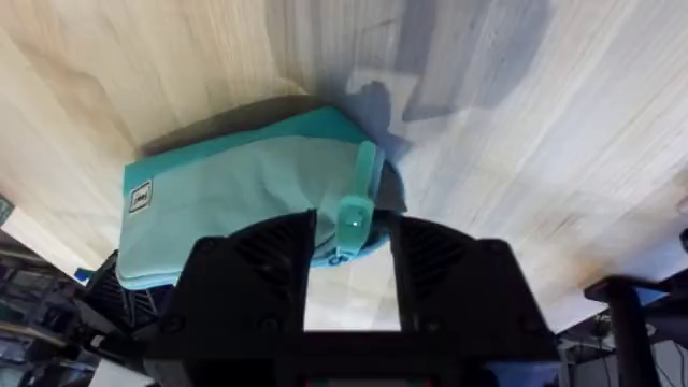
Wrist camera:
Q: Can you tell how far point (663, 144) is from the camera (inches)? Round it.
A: 8
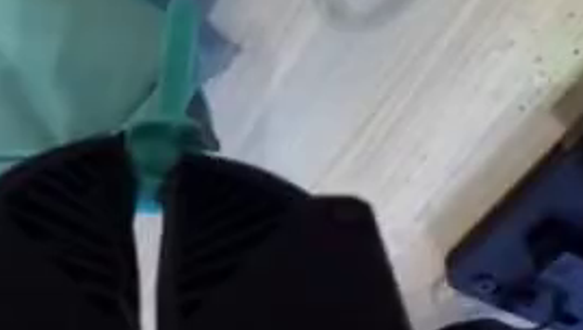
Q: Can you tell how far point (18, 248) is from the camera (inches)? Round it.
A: 5
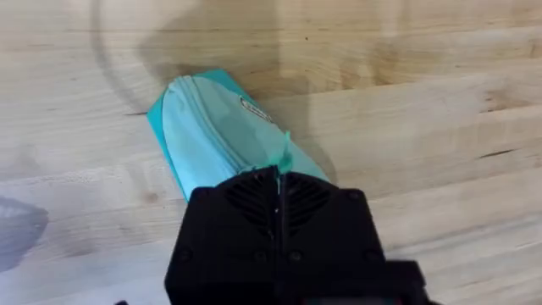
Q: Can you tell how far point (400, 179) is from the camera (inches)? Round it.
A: 14
